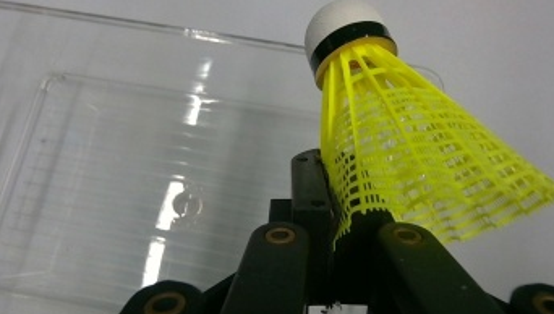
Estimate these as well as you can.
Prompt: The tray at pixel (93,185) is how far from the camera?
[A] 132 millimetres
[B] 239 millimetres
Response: [B] 239 millimetres

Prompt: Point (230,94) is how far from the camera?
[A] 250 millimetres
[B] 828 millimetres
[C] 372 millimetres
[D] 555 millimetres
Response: [A] 250 millimetres

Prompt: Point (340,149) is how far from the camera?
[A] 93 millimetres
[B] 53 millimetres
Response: [A] 93 millimetres

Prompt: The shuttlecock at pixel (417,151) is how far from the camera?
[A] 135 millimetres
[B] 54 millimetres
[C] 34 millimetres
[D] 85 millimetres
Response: [D] 85 millimetres

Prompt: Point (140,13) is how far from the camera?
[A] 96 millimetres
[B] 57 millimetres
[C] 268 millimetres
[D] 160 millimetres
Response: [C] 268 millimetres

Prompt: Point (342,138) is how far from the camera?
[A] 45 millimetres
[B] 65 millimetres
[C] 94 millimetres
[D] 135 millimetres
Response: [C] 94 millimetres

